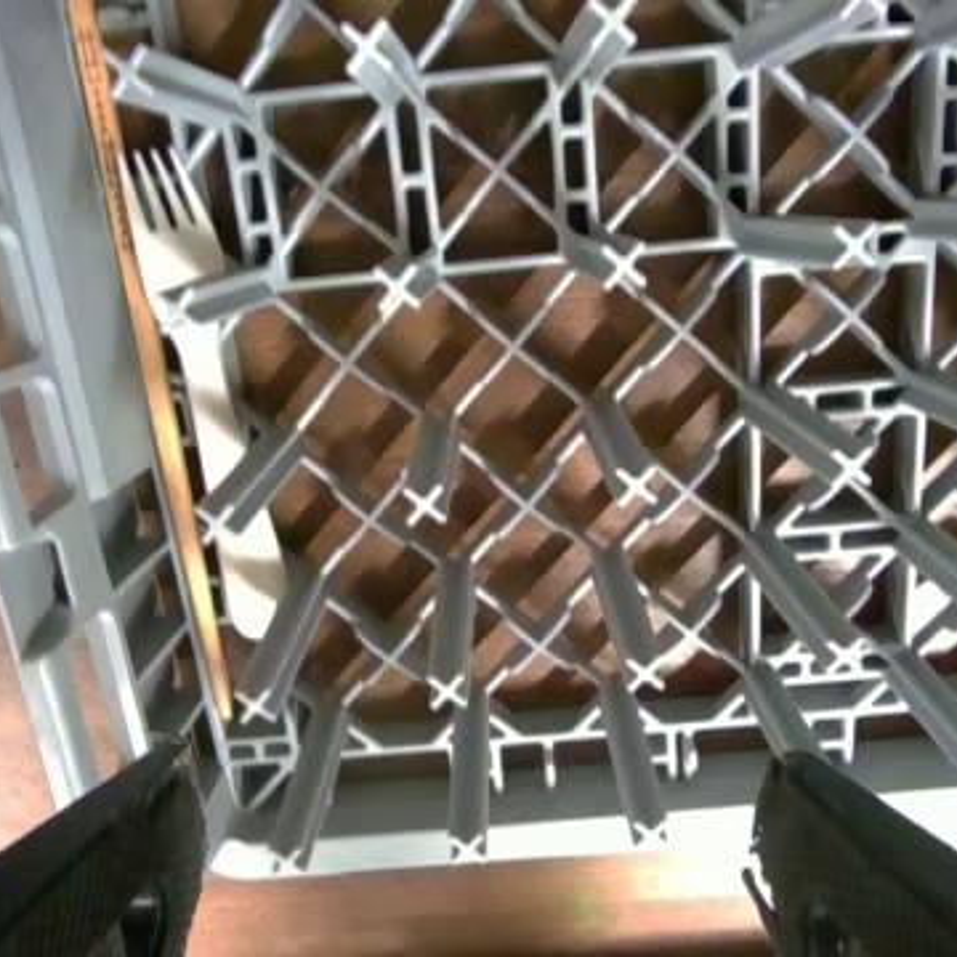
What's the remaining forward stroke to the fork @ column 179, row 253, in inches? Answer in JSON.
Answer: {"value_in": 7}
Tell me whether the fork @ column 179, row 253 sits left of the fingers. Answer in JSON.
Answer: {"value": true}
